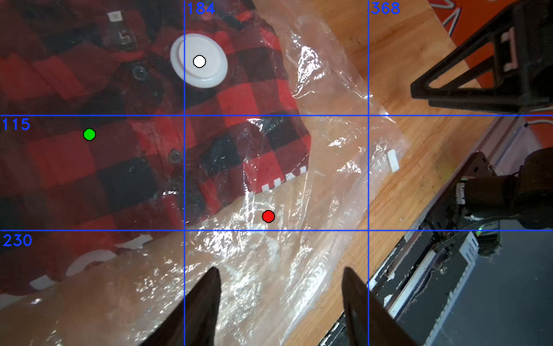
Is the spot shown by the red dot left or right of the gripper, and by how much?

With respect to the gripper tips, the lateral displacement of the spot shown by the red dot is 12 millimetres to the left.

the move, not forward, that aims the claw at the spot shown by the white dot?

To aim the arm at the spot shown by the white dot, jog it 76 millimetres to the left and 89 millimetres up.

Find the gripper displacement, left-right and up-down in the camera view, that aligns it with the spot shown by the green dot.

Lining the jaws up with the spot shown by the green dot requires a translation of 156 millimetres to the left and 39 millimetres up.

